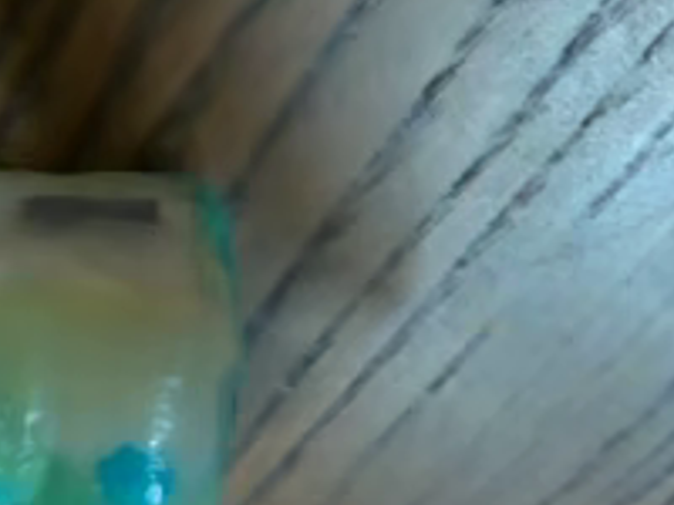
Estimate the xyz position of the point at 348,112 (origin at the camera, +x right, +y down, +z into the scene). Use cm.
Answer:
(0.1, -1.3, 10.6)

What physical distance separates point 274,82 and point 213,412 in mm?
32

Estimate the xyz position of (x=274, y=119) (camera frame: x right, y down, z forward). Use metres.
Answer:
(-0.006, -0.012, 0.105)

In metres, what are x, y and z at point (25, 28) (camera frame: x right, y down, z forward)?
(-0.028, -0.020, 0.097)

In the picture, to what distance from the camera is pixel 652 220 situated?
11.7cm

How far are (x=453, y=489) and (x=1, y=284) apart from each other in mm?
67

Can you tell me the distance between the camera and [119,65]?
100mm

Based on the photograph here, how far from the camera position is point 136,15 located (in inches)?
3.86

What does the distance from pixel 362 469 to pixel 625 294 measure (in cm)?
3.5

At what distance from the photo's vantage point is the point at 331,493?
0.128 m

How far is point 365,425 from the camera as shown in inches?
4.87

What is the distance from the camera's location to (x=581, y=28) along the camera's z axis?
0.346 ft

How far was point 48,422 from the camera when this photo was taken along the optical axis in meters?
0.086

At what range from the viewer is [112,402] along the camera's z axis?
0.283 feet

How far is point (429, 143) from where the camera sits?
0.356 ft
